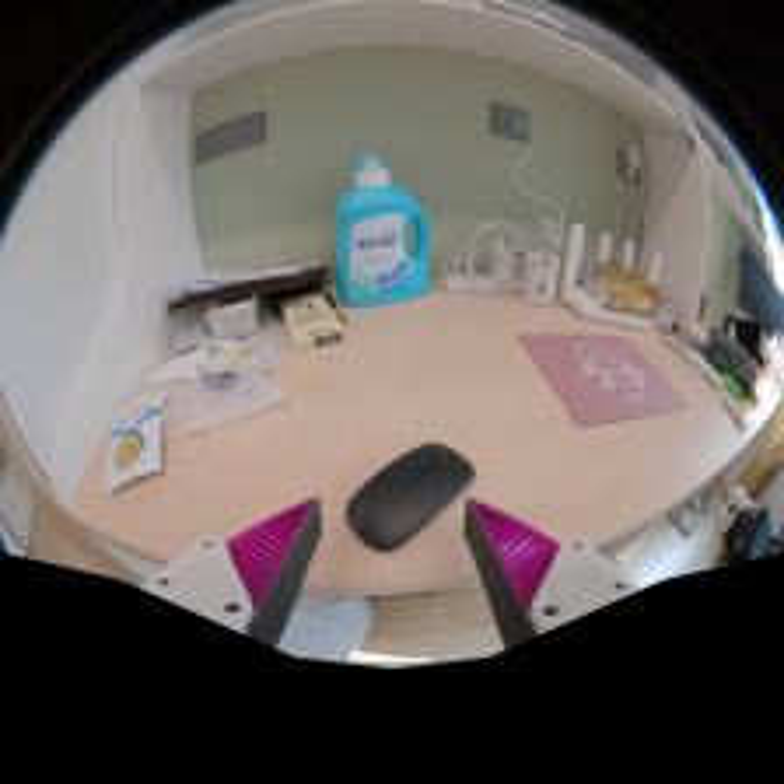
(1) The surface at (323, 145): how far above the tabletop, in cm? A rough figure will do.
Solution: 32 cm
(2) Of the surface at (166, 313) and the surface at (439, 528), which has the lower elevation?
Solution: The surface at (439, 528)
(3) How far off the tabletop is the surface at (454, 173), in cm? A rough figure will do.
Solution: 25 cm
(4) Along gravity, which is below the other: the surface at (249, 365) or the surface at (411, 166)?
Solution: The surface at (249, 365)
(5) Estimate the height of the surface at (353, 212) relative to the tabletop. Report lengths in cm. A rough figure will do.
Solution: 17 cm
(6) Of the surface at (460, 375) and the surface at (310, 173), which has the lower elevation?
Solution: The surface at (460, 375)
